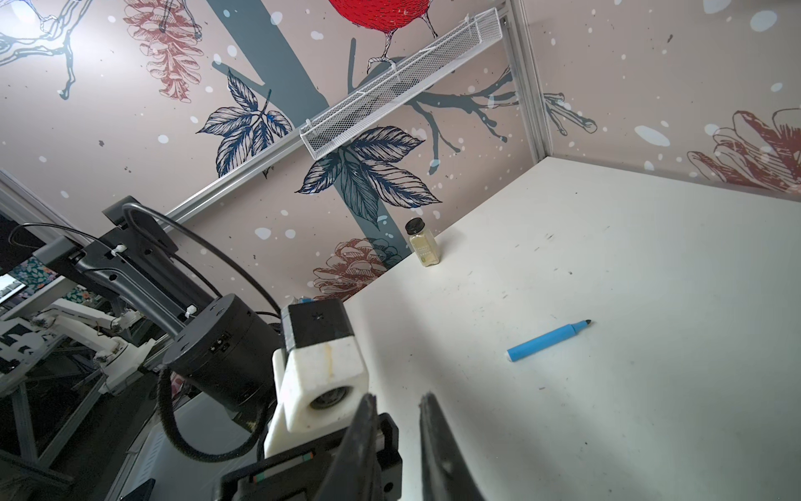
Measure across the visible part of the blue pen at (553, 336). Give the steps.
Physical size ≈ 12.1 cm
Opposite edges: (507, 357), (590, 321)
Size in pixels = √((590 − 507)² + (357 − 321)²) = 90 px
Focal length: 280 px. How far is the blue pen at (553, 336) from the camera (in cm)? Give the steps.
Depth = focal length × physical size ÷ size in pixels = 280 × 12.1 ÷ 90 = 37.6 cm
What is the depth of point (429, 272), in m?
0.65
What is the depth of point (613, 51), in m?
0.53
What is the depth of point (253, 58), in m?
0.55
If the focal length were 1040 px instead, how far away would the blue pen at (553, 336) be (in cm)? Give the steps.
Depth = focal length × physical size ÷ size in pixels = 1040 × 12.1 ÷ 90 = 139.8 cm
